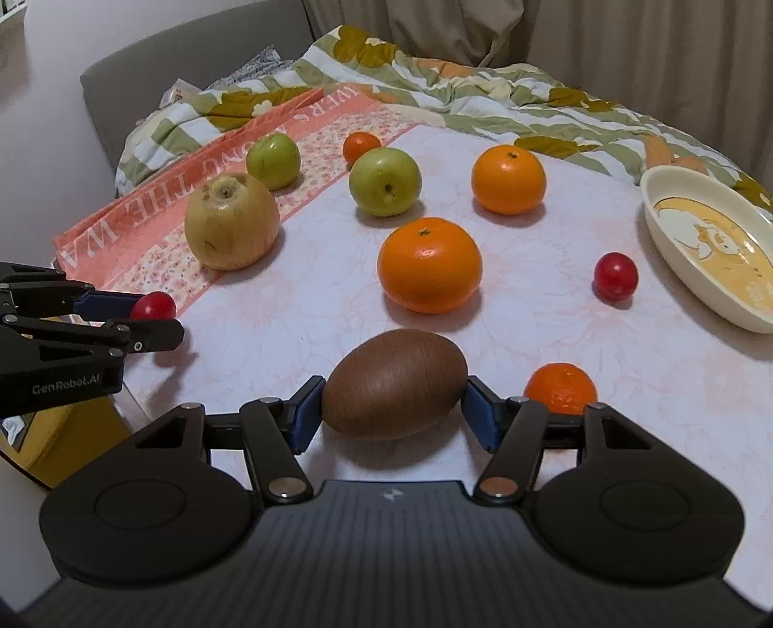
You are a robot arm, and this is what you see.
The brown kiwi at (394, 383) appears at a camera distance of 0.121 m.
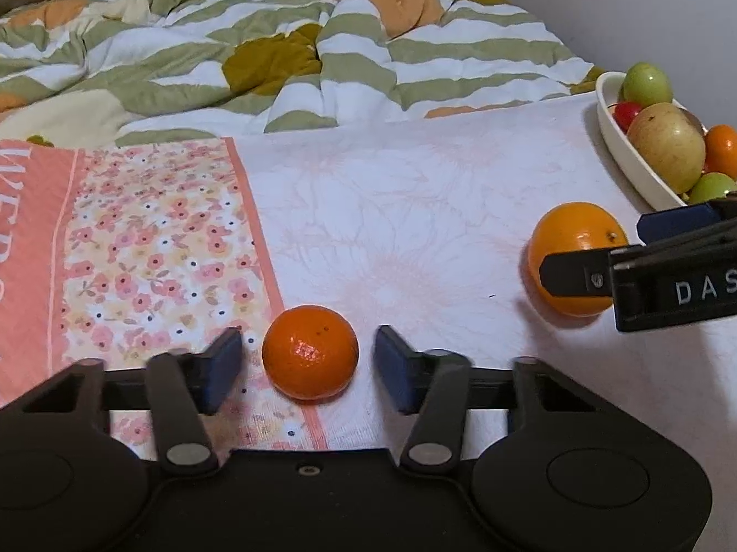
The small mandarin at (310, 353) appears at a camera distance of 0.144 m.
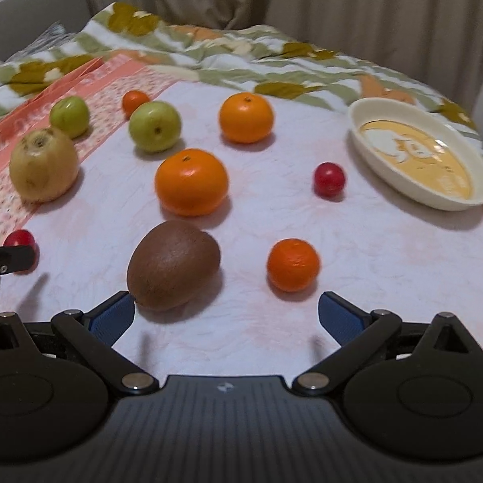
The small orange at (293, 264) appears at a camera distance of 0.184 m.
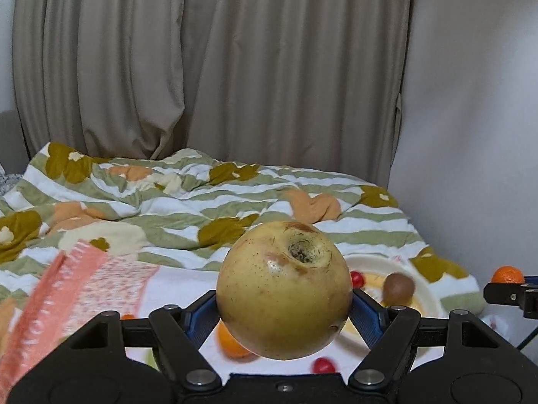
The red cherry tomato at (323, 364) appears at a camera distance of 0.301 m.
